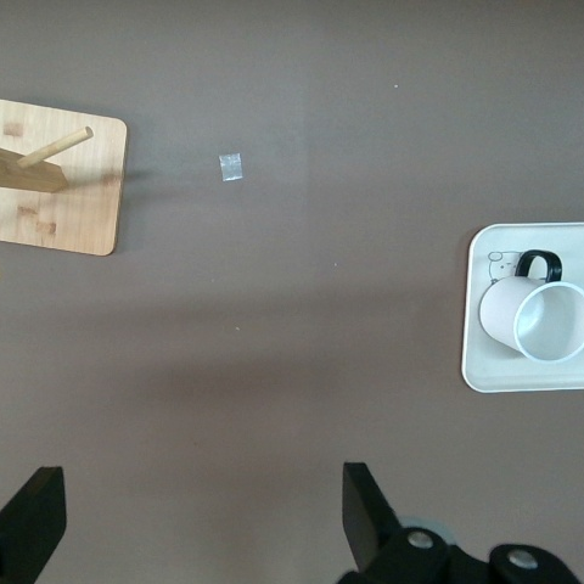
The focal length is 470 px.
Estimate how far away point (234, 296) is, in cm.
59.0
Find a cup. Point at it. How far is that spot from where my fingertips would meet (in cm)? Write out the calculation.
Where the fingertips would meet: pixel (206, 475), depth: about 16.4 cm
Cup: pixel (544, 319), depth: about 61.0 cm
Ahead = object depth - fingertip depth = 61.0 - 16.4 = 44.6 cm
Right of the fingertips: about 41.3 cm
Down from the fingertips: about -3.3 cm
Total distance = sqrt(ahead^2 + right^2 + down^2) = sqrt(44.6^2 + 41.3^2 + (-3.3)^2) = 60.9 cm
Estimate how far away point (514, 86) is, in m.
0.560
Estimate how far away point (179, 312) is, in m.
0.591
